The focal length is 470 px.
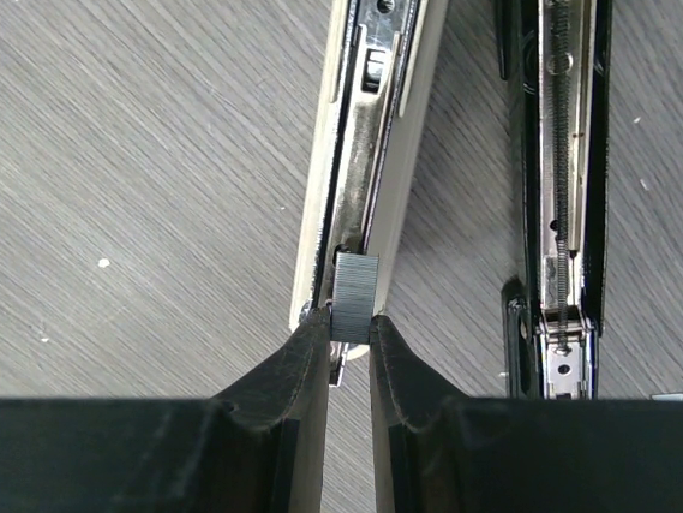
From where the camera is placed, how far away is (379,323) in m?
0.129

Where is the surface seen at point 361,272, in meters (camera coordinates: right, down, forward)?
(0.006, 0.005, 0.135)

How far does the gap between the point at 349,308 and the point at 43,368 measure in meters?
0.184

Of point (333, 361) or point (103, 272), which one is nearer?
point (333, 361)

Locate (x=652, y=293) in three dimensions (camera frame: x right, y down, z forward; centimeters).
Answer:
(11.3, 1.4, 16.5)

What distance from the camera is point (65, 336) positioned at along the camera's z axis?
0.223 meters

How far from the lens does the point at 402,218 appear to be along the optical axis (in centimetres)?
15.5

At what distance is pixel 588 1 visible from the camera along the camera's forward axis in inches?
4.24

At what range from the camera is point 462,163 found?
155 mm

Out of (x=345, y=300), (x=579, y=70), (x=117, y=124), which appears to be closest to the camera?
(x=579, y=70)

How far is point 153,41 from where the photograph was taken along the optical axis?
153mm

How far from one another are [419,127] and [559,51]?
0.044 metres

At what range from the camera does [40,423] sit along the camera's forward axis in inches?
1.30

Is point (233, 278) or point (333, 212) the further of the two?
point (233, 278)

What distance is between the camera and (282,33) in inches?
5.75

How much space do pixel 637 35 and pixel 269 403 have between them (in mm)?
140

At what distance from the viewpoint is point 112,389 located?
0.236m

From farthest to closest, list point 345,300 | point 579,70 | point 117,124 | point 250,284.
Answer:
1. point 250,284
2. point 117,124
3. point 345,300
4. point 579,70

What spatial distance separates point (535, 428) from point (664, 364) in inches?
7.41

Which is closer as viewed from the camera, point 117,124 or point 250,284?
point 117,124

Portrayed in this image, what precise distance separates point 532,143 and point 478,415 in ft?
0.362

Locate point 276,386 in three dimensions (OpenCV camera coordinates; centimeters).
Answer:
(-1.2, 2.4, 8.6)

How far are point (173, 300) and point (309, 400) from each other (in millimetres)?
139
